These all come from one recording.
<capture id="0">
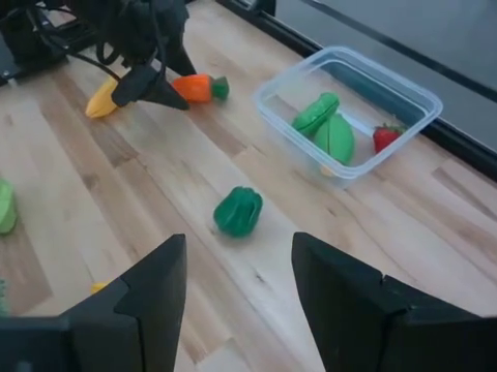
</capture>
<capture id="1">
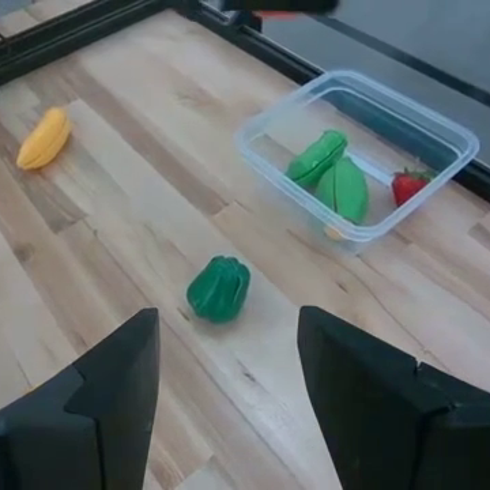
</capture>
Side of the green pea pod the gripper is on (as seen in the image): left
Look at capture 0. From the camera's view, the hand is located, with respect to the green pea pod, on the left.
